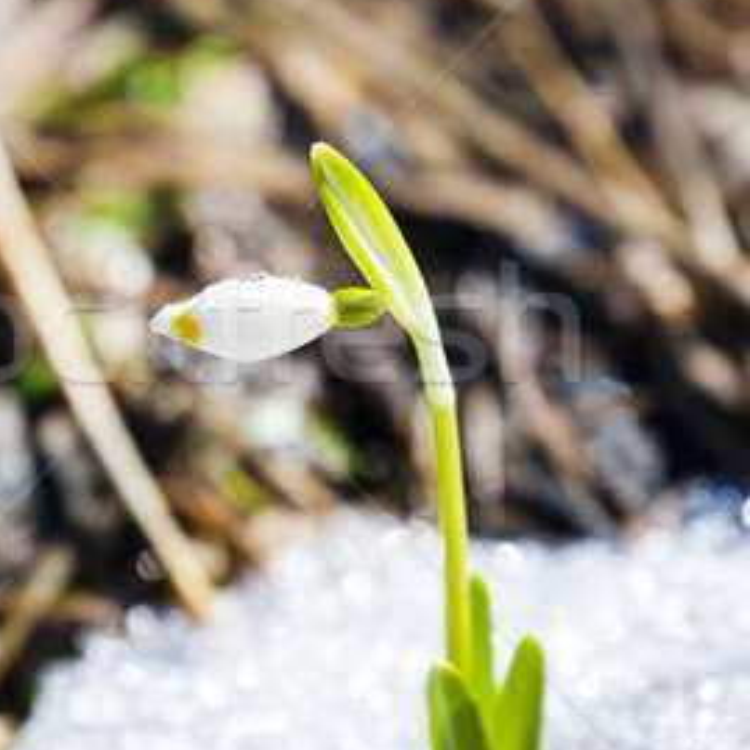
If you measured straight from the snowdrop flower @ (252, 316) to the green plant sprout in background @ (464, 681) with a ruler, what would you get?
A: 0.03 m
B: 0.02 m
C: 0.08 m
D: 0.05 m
D
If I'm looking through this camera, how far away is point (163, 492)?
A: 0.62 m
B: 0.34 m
B
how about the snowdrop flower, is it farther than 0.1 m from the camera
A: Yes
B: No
A
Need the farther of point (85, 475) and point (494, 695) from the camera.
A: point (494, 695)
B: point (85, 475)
B
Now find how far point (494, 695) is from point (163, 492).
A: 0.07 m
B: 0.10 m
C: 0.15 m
B
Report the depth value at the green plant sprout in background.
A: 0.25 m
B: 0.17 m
A
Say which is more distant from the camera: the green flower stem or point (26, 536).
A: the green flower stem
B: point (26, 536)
B
